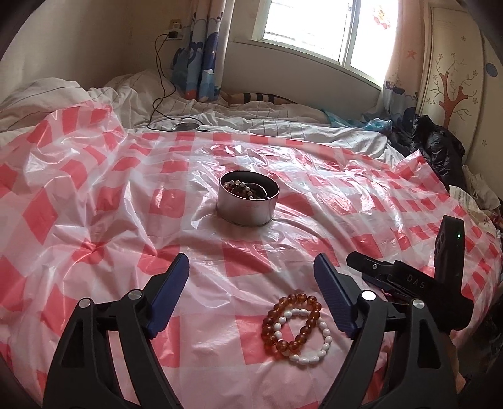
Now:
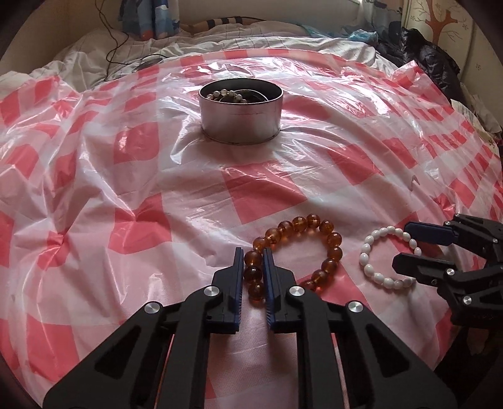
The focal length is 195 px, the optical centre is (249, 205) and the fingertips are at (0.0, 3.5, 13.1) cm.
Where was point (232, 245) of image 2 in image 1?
[217, 286]
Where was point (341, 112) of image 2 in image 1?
[325, 211]
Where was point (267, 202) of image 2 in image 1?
[246, 267]
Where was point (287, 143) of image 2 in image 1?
[273, 231]
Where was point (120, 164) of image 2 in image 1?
[153, 214]
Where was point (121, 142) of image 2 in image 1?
[157, 198]
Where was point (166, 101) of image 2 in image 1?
[195, 174]
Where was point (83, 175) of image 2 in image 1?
[125, 212]
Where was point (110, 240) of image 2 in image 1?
[139, 262]
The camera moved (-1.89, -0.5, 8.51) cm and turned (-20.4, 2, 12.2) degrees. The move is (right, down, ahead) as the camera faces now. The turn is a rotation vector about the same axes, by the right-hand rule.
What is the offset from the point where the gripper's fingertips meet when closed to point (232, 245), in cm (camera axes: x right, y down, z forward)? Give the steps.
Match in image 1: (217, 286)
Lens distortion: too large to triangulate
Estimated depth: about 13.0 cm
Right of the camera = (x - centre x) * depth / focal length = (232 - 249) * 13.0 / 195 = -1.1 cm
Down from the camera = (y - centre y) * depth / focal length = (245 - 205) * 13.0 / 195 = 2.7 cm
Offset = (right, down, depth) - fingertips = (-1.1, 2.7, 13.0) - (0.0, 3.5, 13.1) = (-1.1, -0.8, -0.1) cm
Would the fingertips close on that exact spot? yes
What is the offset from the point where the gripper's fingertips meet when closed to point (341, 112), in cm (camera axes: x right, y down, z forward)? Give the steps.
Match in image 1: (325, 211)
Lens distortion: too large to triangulate
Estimated depth: about 23.0 cm
Right of the camera: about 13.2 cm
Down from the camera: about -13.2 cm
Offset = (right, down, depth) - fingertips = (13.2, -13.2, 23.0) - (0.0, 3.5, 13.1) = (13.2, -16.7, 9.9) cm
Would the fingertips close on that exact spot? no
